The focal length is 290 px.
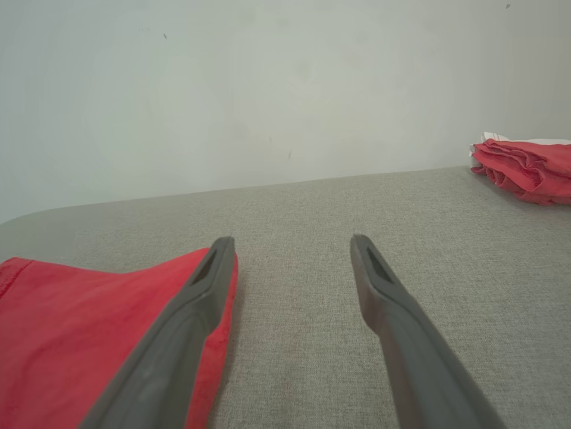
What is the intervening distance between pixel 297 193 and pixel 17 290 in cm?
30.9

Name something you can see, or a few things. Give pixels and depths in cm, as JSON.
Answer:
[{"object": "garment", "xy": [53, 333], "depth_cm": 19.6}]

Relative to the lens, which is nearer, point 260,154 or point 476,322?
point 476,322

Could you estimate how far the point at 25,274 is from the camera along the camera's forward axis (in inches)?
10.19

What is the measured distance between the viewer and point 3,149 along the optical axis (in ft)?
2.335

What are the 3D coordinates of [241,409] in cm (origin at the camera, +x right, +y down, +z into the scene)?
(-2.6, 11.2, 16.2)

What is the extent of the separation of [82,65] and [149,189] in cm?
26.7

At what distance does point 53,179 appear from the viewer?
28.62 inches

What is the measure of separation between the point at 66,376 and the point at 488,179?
0.456 m

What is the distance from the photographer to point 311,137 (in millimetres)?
602

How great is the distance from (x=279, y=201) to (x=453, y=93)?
39.6cm

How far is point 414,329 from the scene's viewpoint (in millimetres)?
68

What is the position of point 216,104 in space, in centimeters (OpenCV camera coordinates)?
(-13.5, -21.5, 60.3)

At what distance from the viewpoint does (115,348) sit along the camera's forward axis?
7.47 inches

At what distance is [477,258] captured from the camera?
9.19 inches

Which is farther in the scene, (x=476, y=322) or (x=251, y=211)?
(x=251, y=211)

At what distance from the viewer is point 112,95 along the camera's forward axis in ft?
2.048

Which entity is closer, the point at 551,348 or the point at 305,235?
the point at 551,348
